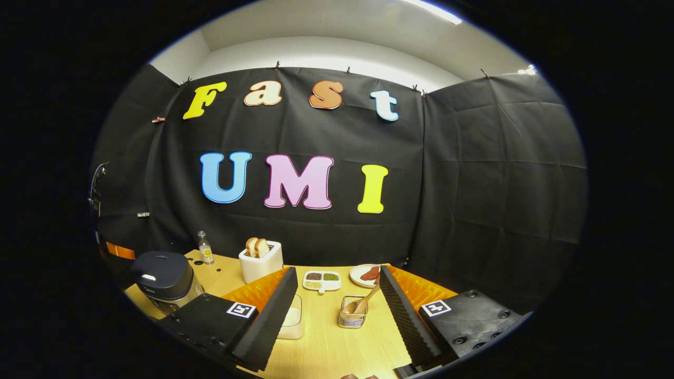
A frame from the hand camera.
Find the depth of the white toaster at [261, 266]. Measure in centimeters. 51cm.
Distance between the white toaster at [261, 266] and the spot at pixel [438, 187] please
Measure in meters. 1.06m.
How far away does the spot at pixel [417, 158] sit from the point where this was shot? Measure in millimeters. 1067mm.
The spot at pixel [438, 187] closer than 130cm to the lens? Yes.
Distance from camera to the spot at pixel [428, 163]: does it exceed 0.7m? Yes.
